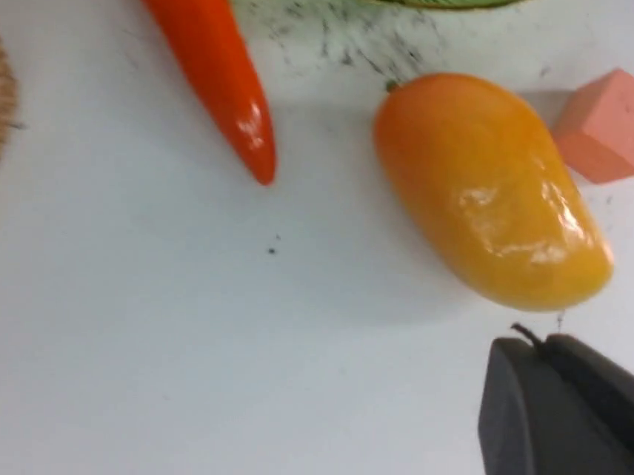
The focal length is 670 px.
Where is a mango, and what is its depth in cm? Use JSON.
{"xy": [491, 189], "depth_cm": 24.7}
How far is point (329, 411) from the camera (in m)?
0.294
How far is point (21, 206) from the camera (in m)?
0.288
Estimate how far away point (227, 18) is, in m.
0.281
